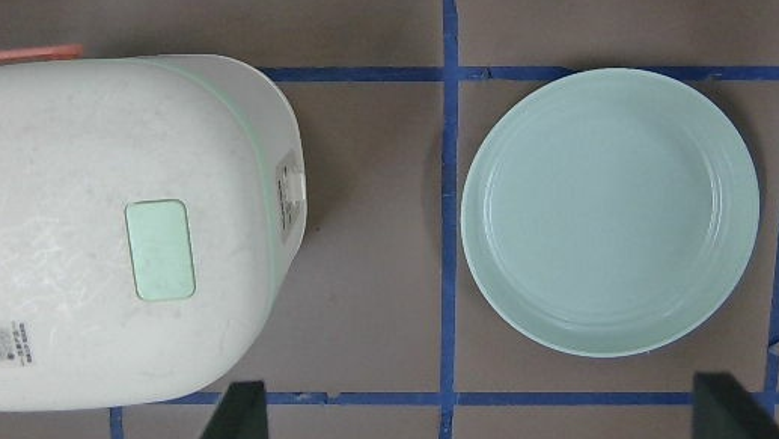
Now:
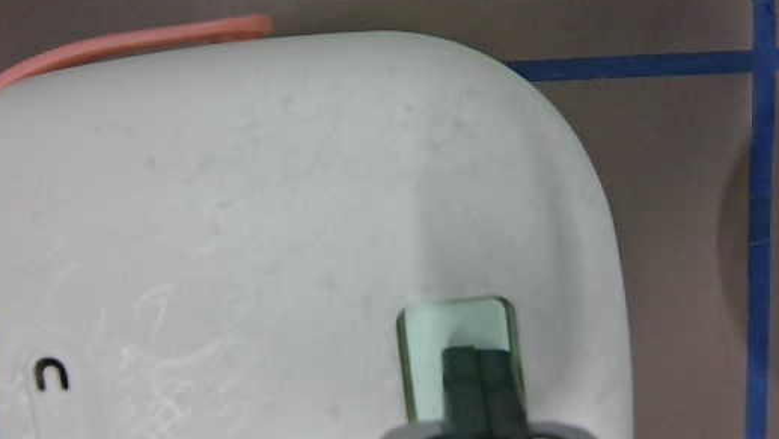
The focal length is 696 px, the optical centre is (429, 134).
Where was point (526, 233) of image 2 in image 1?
[191, 168]
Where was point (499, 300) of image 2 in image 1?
[178, 201]
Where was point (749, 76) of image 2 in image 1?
[441, 84]
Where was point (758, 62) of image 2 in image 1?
[447, 75]
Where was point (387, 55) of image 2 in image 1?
[126, 75]
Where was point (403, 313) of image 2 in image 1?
[127, 206]
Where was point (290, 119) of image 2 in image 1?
[70, 107]
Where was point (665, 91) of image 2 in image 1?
[386, 91]
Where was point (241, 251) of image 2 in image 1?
[44, 173]
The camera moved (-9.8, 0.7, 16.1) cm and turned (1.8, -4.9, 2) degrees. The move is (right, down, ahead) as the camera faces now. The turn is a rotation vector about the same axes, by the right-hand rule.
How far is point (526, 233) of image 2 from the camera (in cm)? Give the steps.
Same point in image 1: (191, 168)
Lens distortion: small
Without the rotation = (191, 168) rotated by (-1.8, 4.9, -2) degrees = (257, 196)
Disparity in x = 257 − 526 = -269 px
Pixels from centre = 257 − 429 = -172 px
Depth = (focal length × move right − pixels from centre × move ahead) / disparity = (696 × (-9.8) − (-172) × 16.1) / (-269) = (-6820.8 − (-2769.2)) / (-269) = -4051.6 / (-269) = 15.1 cm
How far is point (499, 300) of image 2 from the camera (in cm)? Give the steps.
Same point in image 1: (178, 201)
Lens distortion: small
Without the rotation = (178, 201) rotated by (-1.8, 4.9, -2) degrees = (245, 229)
Disparity in x = 245 − 499 = -254 px
Pixels from centre = 245 − 429 = -184 px
Depth = (focal length × move right − pixels from centre × move ahead) / disparity = (696 × (-9.8) − (-184) × 16.1) / (-254) = (-6820.8 − (-2962.4)) / (-254) = -3858.4 / (-254) = 15.2 cm
